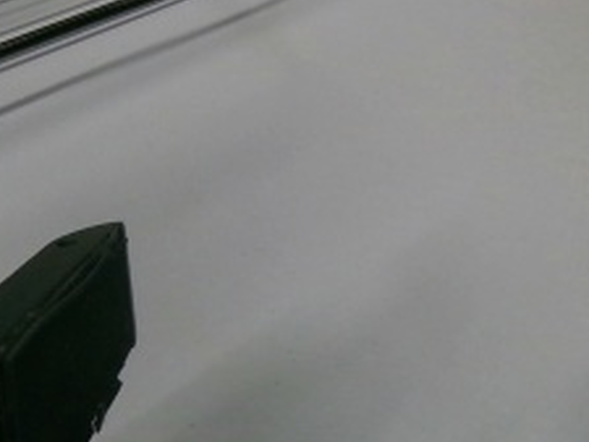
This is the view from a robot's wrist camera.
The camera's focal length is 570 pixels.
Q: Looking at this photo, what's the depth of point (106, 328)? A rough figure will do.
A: 0.08 meters.
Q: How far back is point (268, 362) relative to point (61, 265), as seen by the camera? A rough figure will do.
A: 0.06 meters.
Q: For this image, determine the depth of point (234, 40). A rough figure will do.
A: 0.21 meters.
